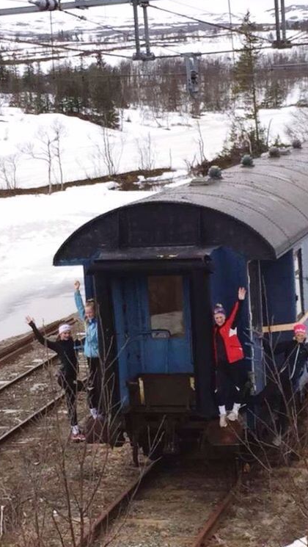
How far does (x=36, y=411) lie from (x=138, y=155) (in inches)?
2165

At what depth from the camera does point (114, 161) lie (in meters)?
67.6

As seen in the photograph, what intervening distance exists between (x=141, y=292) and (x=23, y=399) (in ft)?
21.0

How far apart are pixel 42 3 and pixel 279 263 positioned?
6933 mm

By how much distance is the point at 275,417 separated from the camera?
11.8 meters

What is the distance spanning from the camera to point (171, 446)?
445 inches

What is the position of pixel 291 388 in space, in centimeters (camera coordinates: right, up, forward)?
(151, -125, 1123)

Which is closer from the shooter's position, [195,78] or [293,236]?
[293,236]

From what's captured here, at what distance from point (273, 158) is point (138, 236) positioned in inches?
222

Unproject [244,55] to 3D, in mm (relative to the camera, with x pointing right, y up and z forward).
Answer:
(5676, 13633, 65024)

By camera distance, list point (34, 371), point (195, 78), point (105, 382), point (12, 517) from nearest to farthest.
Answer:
1. point (12, 517)
2. point (105, 382)
3. point (34, 371)
4. point (195, 78)

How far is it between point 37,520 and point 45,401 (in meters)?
11.4

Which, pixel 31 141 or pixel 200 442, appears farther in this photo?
pixel 31 141

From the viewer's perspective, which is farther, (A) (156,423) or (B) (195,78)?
(B) (195,78)

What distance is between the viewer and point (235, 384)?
11.0 meters

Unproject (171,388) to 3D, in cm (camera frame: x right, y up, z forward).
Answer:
(19, -126, 1128)

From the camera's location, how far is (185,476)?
12015 mm

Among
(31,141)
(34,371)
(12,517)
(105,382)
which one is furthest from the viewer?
(31,141)

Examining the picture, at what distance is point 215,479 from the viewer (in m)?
11.9

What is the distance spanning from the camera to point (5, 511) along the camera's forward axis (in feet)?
35.2

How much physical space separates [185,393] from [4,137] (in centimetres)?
6746

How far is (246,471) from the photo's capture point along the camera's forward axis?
38.5ft

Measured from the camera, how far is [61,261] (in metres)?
11.8
